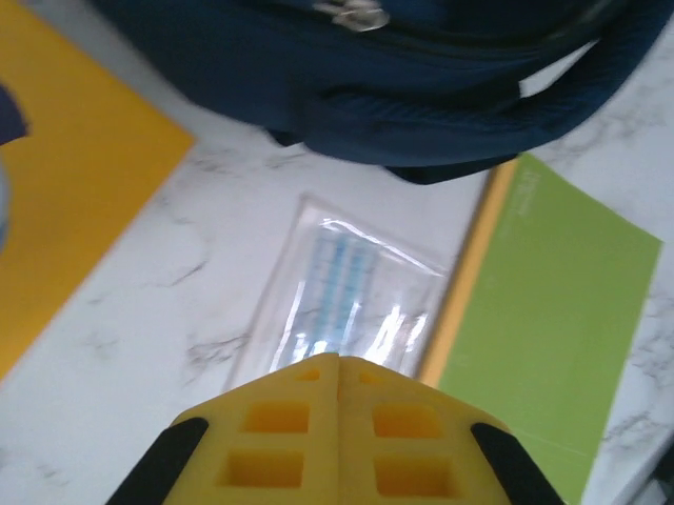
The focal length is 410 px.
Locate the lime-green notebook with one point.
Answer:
(537, 326)

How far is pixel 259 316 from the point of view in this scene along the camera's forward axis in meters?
0.193

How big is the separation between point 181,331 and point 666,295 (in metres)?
0.335

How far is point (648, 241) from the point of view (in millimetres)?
293

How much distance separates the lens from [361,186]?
211 mm

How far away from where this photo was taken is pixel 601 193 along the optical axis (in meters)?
0.277

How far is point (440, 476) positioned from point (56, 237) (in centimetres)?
16.1

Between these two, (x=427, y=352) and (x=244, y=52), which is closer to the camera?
(x=244, y=52)

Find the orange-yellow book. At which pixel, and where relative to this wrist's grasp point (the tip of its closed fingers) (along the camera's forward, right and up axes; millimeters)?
(74,179), offset (66, -103, 63)

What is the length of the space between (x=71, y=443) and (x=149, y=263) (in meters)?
0.078

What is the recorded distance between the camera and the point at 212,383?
0.185m

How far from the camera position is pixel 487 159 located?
176 millimetres

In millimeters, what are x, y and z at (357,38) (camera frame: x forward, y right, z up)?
(120, 7, 63)

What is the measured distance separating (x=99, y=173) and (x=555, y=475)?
1.005 feet

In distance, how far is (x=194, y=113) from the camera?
7.13 inches

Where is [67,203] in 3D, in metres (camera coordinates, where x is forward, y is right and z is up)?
(0.159, -0.103, 0.019)

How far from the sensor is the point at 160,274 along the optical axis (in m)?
0.177

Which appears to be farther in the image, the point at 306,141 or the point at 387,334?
the point at 387,334
